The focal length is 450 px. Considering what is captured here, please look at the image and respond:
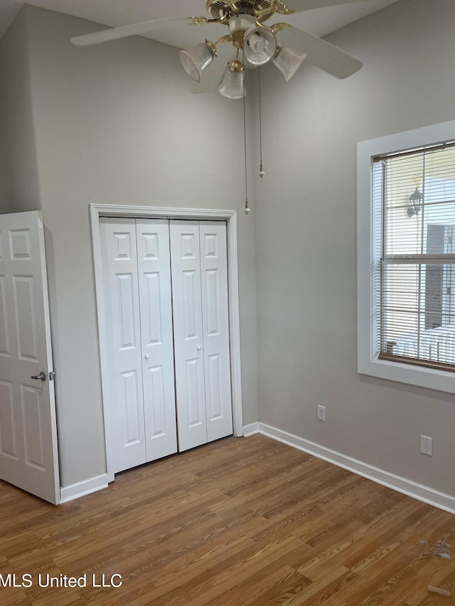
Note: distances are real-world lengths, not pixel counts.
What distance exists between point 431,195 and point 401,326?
0.86m

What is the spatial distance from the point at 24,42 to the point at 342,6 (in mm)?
2012

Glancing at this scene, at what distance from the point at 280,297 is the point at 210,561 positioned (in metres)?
2.09

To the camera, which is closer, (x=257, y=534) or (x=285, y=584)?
(x=285, y=584)

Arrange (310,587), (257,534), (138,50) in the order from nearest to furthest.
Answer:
(310,587) < (257,534) < (138,50)

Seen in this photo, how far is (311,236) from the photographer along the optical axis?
351cm

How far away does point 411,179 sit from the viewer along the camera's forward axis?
288 centimetres

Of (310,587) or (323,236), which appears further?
(323,236)

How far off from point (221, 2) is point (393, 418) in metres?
2.64

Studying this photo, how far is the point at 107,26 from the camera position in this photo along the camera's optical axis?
122 inches

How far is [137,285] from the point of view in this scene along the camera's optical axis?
3.39 m

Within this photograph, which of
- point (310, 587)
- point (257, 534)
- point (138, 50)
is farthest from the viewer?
point (138, 50)

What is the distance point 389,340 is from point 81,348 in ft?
6.95

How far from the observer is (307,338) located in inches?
143

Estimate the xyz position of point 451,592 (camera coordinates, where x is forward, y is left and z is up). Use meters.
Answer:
(2.12, -1.04, -1.35)

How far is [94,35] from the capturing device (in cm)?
160

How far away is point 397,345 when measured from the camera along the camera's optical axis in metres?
3.07

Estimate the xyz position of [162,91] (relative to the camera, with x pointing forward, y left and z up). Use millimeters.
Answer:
(3382, 486, 1581)

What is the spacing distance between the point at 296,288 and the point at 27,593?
2620 mm

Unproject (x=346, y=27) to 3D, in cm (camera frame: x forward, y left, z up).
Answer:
(310, -82, 189)

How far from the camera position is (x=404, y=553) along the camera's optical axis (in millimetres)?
2415

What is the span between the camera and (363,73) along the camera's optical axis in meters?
3.04

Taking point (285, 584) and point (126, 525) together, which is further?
point (126, 525)
